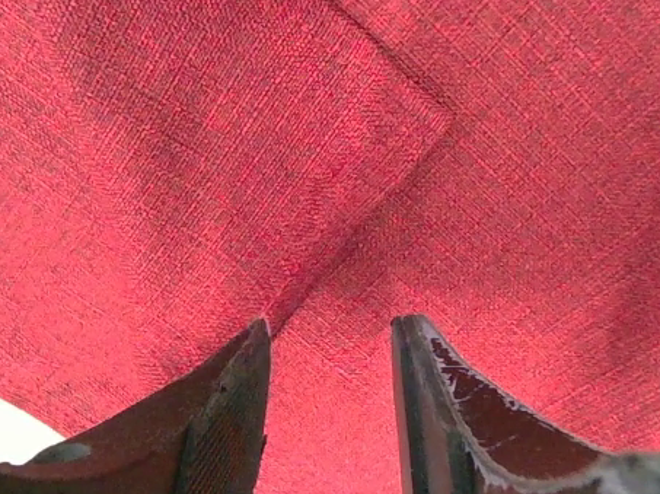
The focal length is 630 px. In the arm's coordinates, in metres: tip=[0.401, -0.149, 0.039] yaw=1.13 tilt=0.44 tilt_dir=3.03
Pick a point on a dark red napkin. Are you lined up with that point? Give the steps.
Dark red napkin: at (563, 108)
Going straight down, the gripper lands at: (355, 289)
Offset right in the image ≈ 0.047 m
Offset up in the image ≈ 0.050 m
Image right, in the arm's axes = (cos(yaw), sin(yaw)) = (cos(1.13), sin(1.13)) = (0.427, 0.904)
Image up, in the arm's axes = (-sin(yaw), cos(yaw)) = (-0.904, 0.427)
Move = offset right · image right + offset up · image up = 0.047 · (0.427, 0.904) + 0.050 · (-0.904, 0.427) = (-0.025, 0.064) m
New position = tip + move = (0.401, -0.149) + (-0.025, 0.064) = (0.376, -0.085) m
Length of the move = √((-0.025)² + 0.064²) = 0.069 m
Lined up (within 0.02 m)? 0.069 ≥ 0.02, so no
